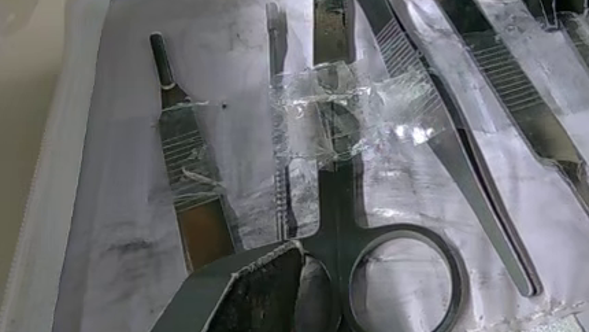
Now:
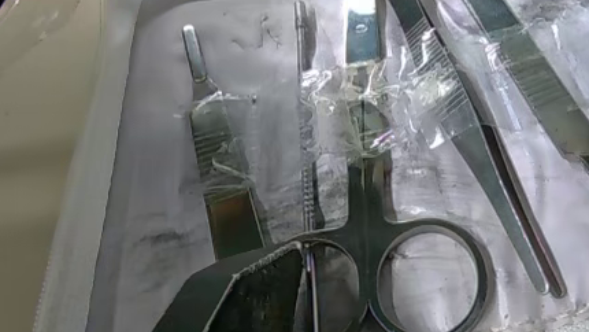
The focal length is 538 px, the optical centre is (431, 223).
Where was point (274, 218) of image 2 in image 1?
[246, 225]
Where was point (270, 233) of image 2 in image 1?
[242, 240]
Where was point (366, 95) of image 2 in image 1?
[336, 96]
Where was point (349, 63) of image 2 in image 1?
[319, 64]
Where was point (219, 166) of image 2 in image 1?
[190, 174]
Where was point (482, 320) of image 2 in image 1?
[458, 322]
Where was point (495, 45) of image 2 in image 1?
[468, 49]
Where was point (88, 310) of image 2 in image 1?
[51, 322]
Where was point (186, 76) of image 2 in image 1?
[155, 83]
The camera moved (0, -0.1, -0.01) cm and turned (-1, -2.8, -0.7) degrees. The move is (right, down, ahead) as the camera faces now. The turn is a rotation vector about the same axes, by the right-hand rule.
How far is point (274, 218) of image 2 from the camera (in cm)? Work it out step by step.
In image 1: (246, 225)
Lens distortion: small
With the camera's turn undone = (246, 225) rotated by (1, 2.8, 0.7) degrees = (275, 214)
Parallax in y = 214 - 218 = -4 px, too small to triangulate
Estimated depth ≈ 11.1 cm
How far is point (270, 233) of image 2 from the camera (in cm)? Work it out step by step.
In image 1: (242, 240)
Lens distortion: small
With the camera's turn undone = (242, 240) rotated by (1, 2.8, 0.7) degrees = (271, 228)
Parallax in y = 228 - 233 = -5 px, too small to triangulate
Estimated depth ≈ 10.9 cm
